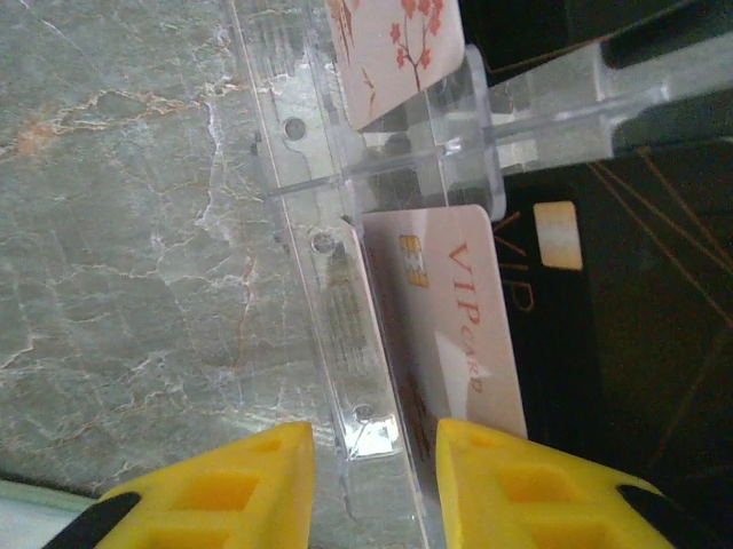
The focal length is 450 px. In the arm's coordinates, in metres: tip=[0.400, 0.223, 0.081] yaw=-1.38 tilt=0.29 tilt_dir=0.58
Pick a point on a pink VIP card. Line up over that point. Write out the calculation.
Pink VIP card: at (458, 321)
Where the gripper would land: (392, 342)
Gap right in the picture ≈ 0.016 m
Gap up in the picture ≈ 0.026 m
Picture right, in the arm's axes = (cos(yaw), sin(yaw)) = (cos(-1.38), sin(-1.38)) = (0.190, -0.982)
Picture up, in the arm's axes = (-sin(yaw), cos(yaw)) = (0.982, 0.190)
Move = gap right × picture right + gap up × picture up = 0.016 × (0.190, -0.982) + 0.026 × (0.982, 0.190) = (0.029, -0.011) m
Target = tip + move = (0.400, 0.223) + (0.029, -0.011) = (0.429, 0.212) m
Length of the move = √(0.029² + (-0.011)²) = 0.031 m
Lined up before the move (within 0.02 m)? 0.031 ≥ 0.02, so no
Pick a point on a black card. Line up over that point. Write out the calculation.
Black card: at (596, 344)
Where the gripper would land: (392, 342)
Gap right in the picture ≈ 0.038 m
Gap up in the picture ≈ 0.026 m
Picture right, in the arm's axes = (cos(yaw), sin(yaw)) = (cos(-1.38), sin(-1.38)) = (0.190, -0.982)
Picture up, in the arm's axes = (-sin(yaw), cos(yaw)) = (0.982, 0.190)
Move = gap right × picture right + gap up × picture up = 0.038 × (0.190, -0.982) + 0.026 × (0.982, 0.190) = (0.033, -0.032) m
Target = tip + move = (0.400, 0.223) + (0.033, -0.032) = (0.433, 0.191) m
Length of the move = √(0.033² + (-0.032)²) = 0.046 m
Lined up before the move (within 0.02 m)? 0.046 ≥ 0.02, so no
